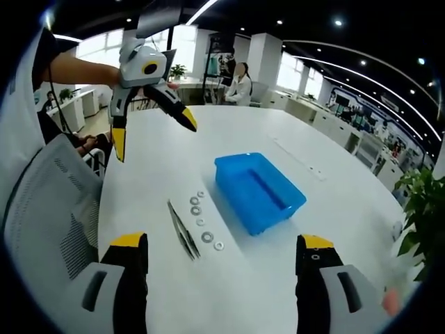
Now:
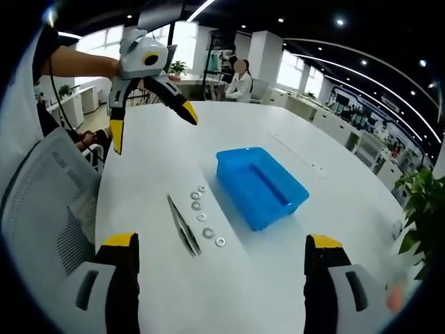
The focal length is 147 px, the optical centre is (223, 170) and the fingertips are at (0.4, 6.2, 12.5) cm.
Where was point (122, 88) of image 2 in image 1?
[123, 96]
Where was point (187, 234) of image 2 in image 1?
[187, 238]
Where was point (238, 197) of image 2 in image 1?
[236, 203]
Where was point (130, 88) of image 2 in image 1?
[130, 96]
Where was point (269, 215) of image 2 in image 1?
[266, 219]
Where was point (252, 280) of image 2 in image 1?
[249, 282]
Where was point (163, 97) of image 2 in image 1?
[163, 104]
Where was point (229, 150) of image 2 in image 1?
[228, 156]
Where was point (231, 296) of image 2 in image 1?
[229, 298]
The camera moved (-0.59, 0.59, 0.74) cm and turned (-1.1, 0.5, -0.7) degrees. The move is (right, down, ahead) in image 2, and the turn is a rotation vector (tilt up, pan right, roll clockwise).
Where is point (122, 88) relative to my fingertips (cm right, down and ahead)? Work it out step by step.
Match in image 1: (123, 96)
Lens distortion: too large to triangulate
Depth ≈ 16.4 cm
Right of the camera ≈ -15.9 cm
Down from the camera ≈ -13.0 cm
Offset = (right, down, depth) - fingertips = (-15.9, -13.0, 16.4) - (0.4, 6.2, 12.5) = (-16.3, -19.2, 3.9) cm
Between the fingers? no
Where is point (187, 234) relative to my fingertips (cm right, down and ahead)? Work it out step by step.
Match in image 1: (187, 238)
Lens distortion: small
With the camera's turn undone = (187, 238) rotated by (1.1, -0.5, 0.7) degrees = (185, 234)
Disparity in x = 185 - 187 = -2 px, too small to triangulate
Depth ≈ 20.4 cm
Right of the camera ≈ -5.4 cm
Down from the camera ≈ 9.6 cm
Offset = (right, down, depth) - fingertips = (-5.4, 9.6, 20.4) - (0.4, 6.2, 12.5) = (-5.8, 3.4, 7.9) cm
Between the fingers? no
